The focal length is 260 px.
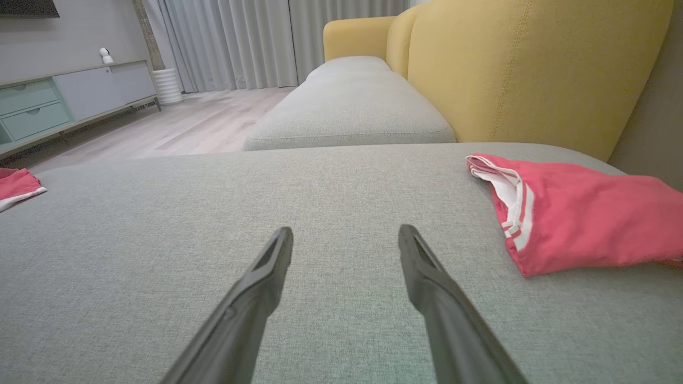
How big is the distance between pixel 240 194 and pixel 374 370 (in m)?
0.239

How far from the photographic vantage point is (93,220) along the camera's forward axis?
0.289 metres

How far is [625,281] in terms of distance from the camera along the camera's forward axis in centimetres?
19.0

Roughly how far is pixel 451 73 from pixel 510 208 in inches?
26.23

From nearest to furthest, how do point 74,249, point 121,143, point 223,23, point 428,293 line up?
point 428,293 → point 74,249 → point 121,143 → point 223,23

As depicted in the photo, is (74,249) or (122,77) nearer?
(74,249)

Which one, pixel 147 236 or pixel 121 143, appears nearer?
pixel 147 236

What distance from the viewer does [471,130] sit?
24.71 inches

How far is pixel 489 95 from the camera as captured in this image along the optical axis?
556 millimetres

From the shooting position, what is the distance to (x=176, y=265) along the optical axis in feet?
0.736

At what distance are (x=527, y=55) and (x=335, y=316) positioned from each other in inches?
23.11

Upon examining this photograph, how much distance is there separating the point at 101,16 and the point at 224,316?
143.95 inches

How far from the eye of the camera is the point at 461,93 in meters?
0.676

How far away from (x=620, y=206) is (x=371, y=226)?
210 millimetres

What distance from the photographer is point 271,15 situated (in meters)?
3.166

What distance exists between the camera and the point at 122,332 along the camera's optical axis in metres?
0.181

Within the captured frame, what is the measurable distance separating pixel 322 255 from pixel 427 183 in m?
0.163

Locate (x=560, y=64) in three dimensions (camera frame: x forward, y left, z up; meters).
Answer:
(0.471, -0.407, 0.278)

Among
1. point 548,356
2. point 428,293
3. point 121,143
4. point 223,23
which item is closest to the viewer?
point 428,293

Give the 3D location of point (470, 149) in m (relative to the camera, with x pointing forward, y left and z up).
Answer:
(0.413, -0.203, 0.101)

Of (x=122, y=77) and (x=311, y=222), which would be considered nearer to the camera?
(x=311, y=222)

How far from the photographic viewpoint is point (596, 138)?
0.543 metres

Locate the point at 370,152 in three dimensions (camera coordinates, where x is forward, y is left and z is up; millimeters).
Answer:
(414, -45, 97)
